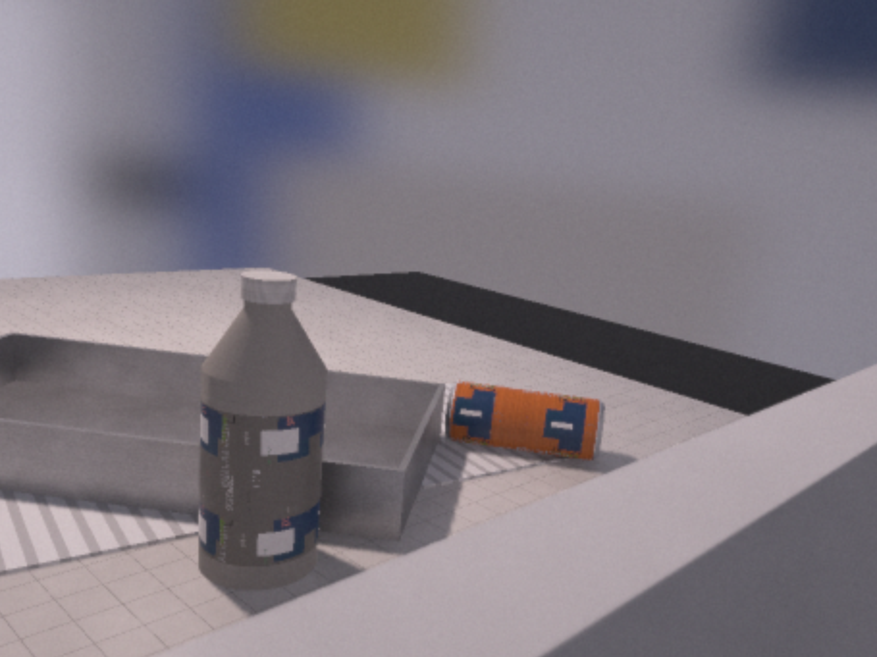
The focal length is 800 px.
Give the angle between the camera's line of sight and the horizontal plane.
13 deg
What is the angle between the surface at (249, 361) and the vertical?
32 deg
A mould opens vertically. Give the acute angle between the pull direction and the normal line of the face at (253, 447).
90 deg
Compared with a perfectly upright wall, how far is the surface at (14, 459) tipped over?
0 deg
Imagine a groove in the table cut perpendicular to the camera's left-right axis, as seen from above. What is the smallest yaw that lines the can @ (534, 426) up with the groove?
81 deg
